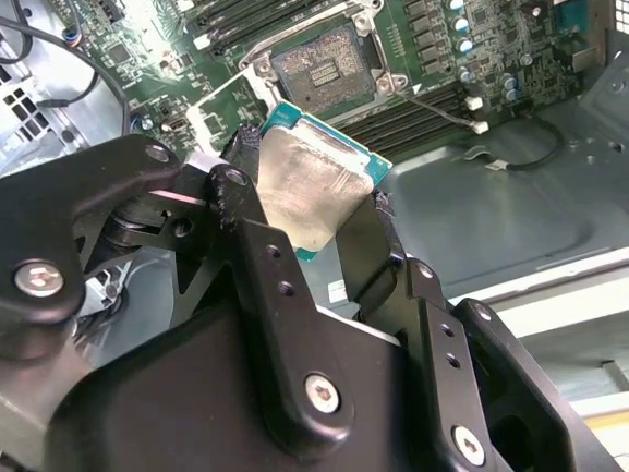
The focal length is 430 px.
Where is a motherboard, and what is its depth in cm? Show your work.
Position in the image: (210, 35)
Edges: (89, 54), (599, 54)
Apparent size = 599 − 89 = 510 px
True size ≈ 32.8 cm
Depth = focal length × true size ÷ apparent size = 430 × 32.8 ÷ 510 = 27.7 cm
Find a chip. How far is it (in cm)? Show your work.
Position in the image: (322, 73)
Edges: (285, 90), (364, 57)
Apparent size = √((364 − 285)² + (90 − 57)²) = 86 px
True size ≈ 5.7 cm
Depth = focal length × true size ÷ apparent size = 430 × 5.7 ÷ 86 = 28.5 cm
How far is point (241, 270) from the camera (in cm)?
8.2
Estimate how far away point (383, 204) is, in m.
0.147
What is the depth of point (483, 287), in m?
0.216
